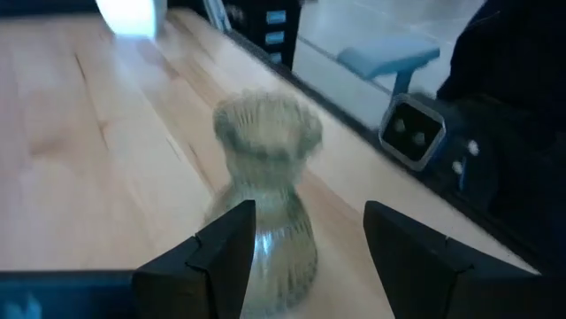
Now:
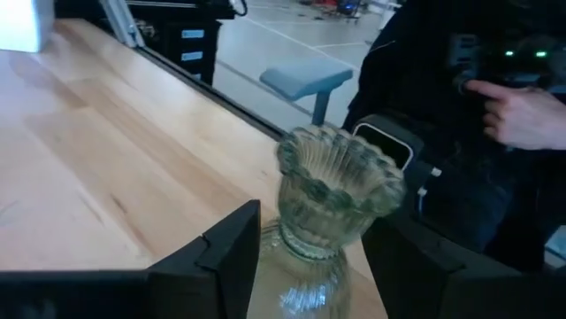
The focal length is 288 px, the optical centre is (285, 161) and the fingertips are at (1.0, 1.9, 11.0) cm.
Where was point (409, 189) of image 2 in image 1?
[435, 164]
